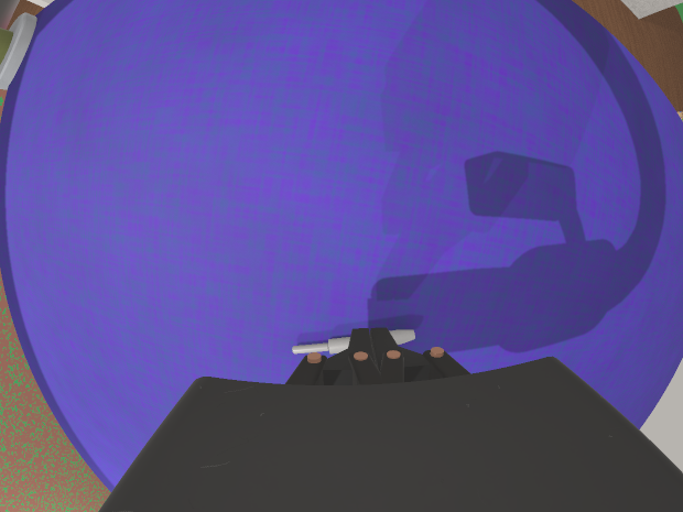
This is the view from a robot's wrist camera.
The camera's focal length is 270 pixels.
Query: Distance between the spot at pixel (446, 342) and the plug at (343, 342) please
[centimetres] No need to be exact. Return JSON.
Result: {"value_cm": 5}
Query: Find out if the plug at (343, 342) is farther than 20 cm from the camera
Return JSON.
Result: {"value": false}
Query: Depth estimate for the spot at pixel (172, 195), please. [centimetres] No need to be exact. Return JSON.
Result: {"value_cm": 11}
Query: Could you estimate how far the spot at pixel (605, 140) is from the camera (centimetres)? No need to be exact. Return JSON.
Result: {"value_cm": 10}
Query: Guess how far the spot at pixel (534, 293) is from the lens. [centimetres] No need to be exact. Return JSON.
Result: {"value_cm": 12}
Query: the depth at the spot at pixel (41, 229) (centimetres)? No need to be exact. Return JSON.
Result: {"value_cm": 11}
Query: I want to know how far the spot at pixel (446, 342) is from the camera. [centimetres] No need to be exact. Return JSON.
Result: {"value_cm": 13}
